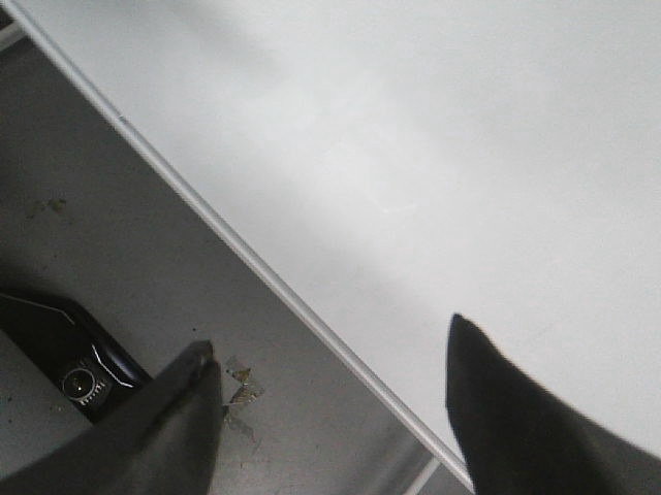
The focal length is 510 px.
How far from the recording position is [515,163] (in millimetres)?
292

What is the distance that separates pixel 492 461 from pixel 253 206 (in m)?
0.340

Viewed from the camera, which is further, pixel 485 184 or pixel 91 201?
pixel 91 201

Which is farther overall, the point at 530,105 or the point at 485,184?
the point at 485,184

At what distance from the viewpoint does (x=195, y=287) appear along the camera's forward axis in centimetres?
110.9

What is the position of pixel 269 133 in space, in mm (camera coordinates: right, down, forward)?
(-42, -75, 371)

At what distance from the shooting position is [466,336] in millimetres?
110

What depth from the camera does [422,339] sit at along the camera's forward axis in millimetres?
384

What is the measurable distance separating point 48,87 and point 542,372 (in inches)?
47.39

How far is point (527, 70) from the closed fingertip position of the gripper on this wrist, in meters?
0.218

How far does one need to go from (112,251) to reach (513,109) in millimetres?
998

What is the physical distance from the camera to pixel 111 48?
0.414 meters

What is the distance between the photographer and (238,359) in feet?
3.581

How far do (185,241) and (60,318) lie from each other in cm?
28.7

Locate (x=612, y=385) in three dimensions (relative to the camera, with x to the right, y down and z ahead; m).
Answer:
(0.179, 0.094, 0.322)

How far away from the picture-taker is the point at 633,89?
249mm

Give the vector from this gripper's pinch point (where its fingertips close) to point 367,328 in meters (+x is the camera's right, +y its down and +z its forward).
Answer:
(0.029, 0.043, 0.291)

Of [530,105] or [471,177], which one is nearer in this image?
[530,105]

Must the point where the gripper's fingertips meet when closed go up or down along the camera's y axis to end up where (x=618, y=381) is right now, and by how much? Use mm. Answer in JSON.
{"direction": "down", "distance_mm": 58}

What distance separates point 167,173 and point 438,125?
0.246 m

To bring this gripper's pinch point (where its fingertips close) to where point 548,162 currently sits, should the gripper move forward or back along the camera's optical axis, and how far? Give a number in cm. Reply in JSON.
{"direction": "forward", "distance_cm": 16.6}

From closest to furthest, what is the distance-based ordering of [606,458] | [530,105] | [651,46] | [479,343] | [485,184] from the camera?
1. [606,458]
2. [479,343]
3. [651,46]
4. [530,105]
5. [485,184]

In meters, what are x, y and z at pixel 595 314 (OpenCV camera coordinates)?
(0.160, 0.047, 0.307)

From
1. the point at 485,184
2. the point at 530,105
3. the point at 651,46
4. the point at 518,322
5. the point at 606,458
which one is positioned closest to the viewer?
the point at 606,458

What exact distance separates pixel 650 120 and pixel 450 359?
208mm

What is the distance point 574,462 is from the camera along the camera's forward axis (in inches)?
2.57

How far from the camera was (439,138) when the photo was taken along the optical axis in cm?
30.8
